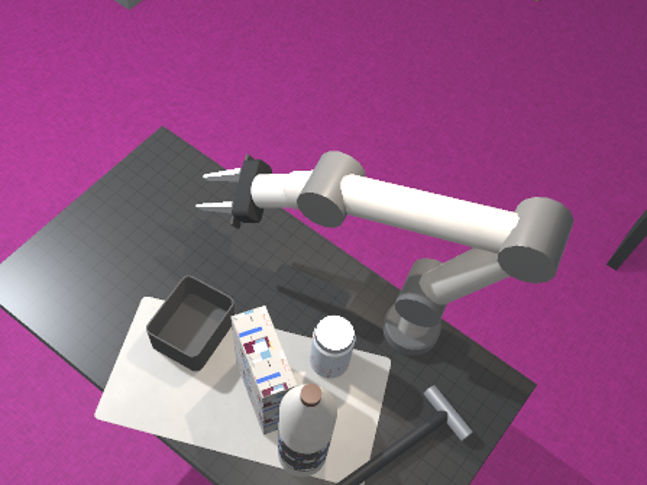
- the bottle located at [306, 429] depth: 1.03 m.
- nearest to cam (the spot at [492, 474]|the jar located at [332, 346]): The jar located at [332, 346].
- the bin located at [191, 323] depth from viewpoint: 1.38 m.
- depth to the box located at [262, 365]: 1.13 m.
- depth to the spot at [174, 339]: 1.36 m.
